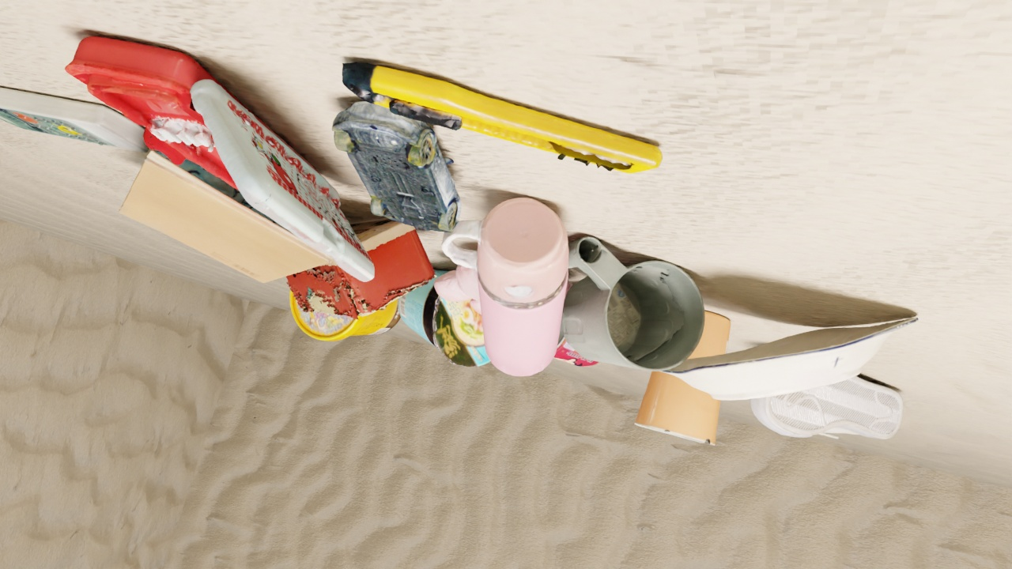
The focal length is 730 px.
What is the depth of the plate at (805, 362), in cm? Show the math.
Opposite edges: (670, 374), (915, 317)
Actual size ≈ 19.5 cm
Size in pixels = √((915 − 670)² + (374 − 317)²) = 252 px
Distance = focal length × actual size / size in pixels = 730 × 19.5 / 252 = 56.5 cm
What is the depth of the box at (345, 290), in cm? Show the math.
Opposite edges: (302, 309), (422, 243)
Actual size ≈ 12.7 cm
Size in pixels = √((422 − 302)² + (309 − 243)²) = 137 px
Distance = focal length × actual size / size in pixels = 730 × 12.7 / 137 = 67.7 cm
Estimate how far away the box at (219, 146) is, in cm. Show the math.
Opposite edges: (96, 37), (367, 282)
Actual size ≈ 23.4 cm
Size in pixels = √((367 − 96)² + (282 − 37)²) = 365 px
Distance = focal length × actual size / size in pixels = 730 × 23.4 / 365 = 46.8 cm
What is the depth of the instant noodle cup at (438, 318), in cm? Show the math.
Opposite edges: (416, 288), (488, 364)
Actual size ≈ 12.2 cm
Size in pixels = √((488 − 416)² + (364 − 288)²) = 105 px
Distance = focal length × actual size / size in pixels = 730 × 12.2 / 105 = 84.8 cm
